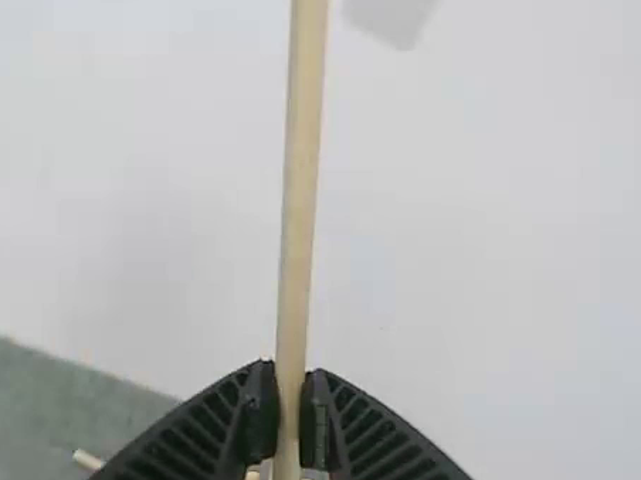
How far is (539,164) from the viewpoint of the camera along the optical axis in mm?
464

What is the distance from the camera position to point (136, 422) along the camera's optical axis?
0.50 metres

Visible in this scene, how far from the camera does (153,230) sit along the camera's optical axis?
508 millimetres

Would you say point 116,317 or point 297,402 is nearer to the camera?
point 297,402

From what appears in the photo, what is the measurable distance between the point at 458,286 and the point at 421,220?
0.208 feet

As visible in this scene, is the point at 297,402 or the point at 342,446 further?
the point at 297,402

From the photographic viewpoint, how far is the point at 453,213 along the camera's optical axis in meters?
0.48

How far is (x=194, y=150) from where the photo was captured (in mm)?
484

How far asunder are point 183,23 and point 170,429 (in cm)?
40.1

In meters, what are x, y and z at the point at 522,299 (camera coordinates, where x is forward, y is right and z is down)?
(0.501, 0.160, 0.047)

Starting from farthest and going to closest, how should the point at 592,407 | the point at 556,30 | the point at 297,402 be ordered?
the point at 592,407 > the point at 556,30 > the point at 297,402

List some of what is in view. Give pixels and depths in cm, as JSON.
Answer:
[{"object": "stick", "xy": [302, 130], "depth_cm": 11.4}]

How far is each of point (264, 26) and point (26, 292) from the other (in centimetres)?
29.3

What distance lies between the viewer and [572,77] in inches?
17.41

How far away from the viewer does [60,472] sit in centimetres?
43.2

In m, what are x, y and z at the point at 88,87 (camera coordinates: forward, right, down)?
(0.475, -0.168, -0.111)

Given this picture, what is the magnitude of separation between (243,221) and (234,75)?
0.359ft

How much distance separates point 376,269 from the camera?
0.50m
